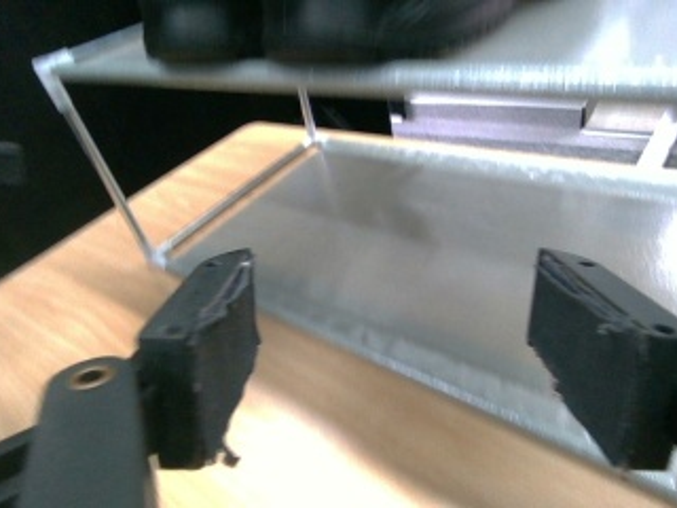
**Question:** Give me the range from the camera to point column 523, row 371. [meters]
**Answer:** 0.281 meters

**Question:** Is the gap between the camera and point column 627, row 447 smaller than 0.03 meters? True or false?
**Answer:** false

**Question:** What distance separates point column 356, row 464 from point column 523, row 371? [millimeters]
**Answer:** 116 millimeters

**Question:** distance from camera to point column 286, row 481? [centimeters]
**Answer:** 26.6 centimeters

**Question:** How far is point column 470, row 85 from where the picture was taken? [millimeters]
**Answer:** 149 millimeters

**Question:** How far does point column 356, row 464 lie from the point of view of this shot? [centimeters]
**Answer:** 26.4 centimeters

